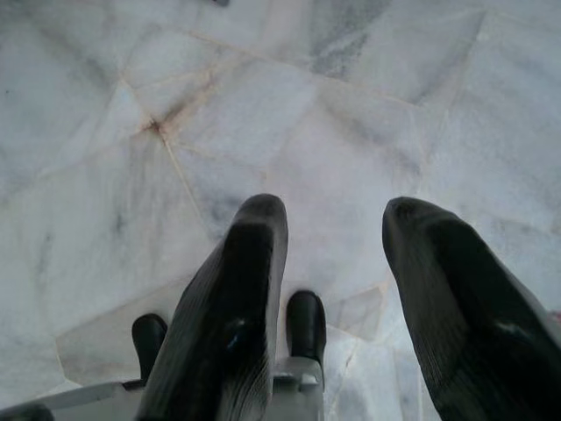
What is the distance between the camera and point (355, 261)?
Roughly 26.2 inches

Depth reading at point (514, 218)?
Roughly 26.1 inches

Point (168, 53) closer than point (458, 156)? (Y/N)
N

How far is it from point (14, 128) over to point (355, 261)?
Roughly 32.6 inches

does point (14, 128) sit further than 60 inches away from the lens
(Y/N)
N

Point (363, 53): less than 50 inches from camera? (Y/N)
Y

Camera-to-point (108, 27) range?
Roughly 33.0 inches

